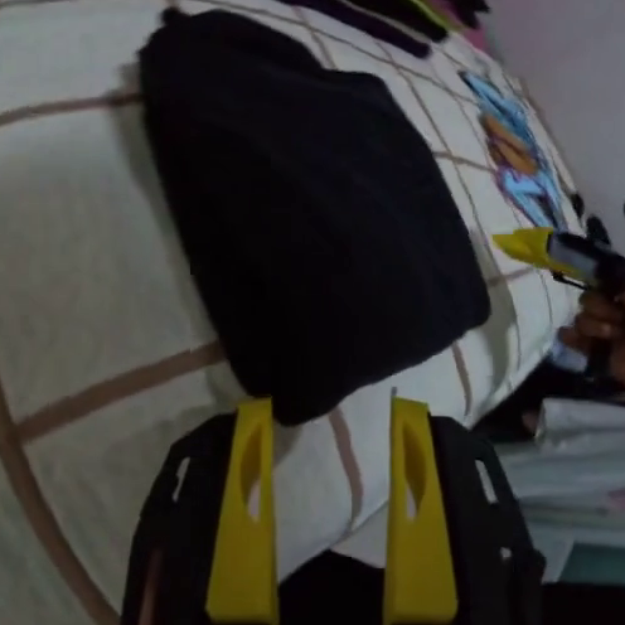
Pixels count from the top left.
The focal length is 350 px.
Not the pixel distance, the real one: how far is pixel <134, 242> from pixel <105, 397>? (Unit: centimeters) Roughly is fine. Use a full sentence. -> The real-world distance between pixel <134, 242> and pixel <105, 397> is approximately 10 centimeters.
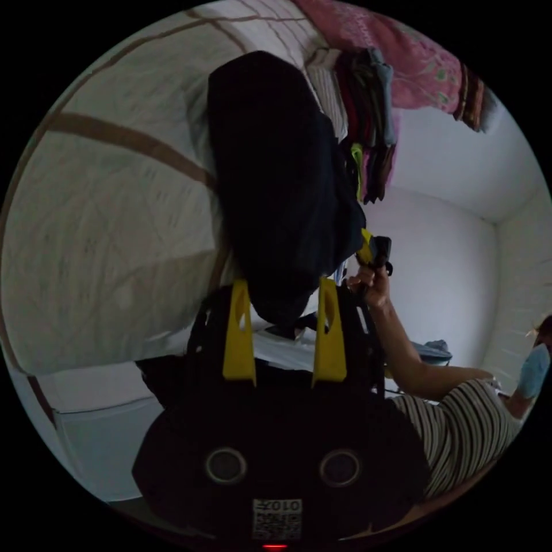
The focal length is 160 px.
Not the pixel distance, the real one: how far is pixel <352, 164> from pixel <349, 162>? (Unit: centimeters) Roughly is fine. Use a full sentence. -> The real-world distance between pixel <352, 164> and pixel <349, 162> is approximately 2 centimeters.
